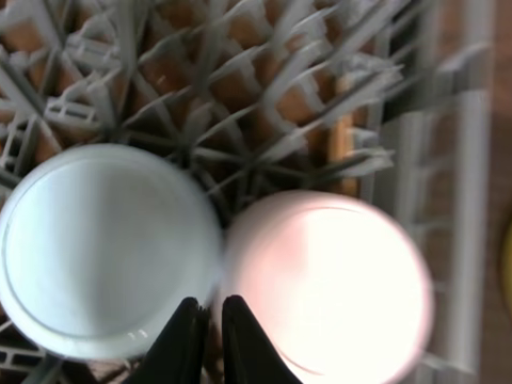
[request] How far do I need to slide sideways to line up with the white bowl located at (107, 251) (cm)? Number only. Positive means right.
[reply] -4.4
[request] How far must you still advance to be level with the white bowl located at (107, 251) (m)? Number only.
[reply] 0.054
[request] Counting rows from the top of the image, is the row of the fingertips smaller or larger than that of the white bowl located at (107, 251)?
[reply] larger
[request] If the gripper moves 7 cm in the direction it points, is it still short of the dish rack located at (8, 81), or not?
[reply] yes
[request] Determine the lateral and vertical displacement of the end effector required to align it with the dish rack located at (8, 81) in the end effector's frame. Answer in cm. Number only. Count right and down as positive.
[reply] -10.5, -4.5
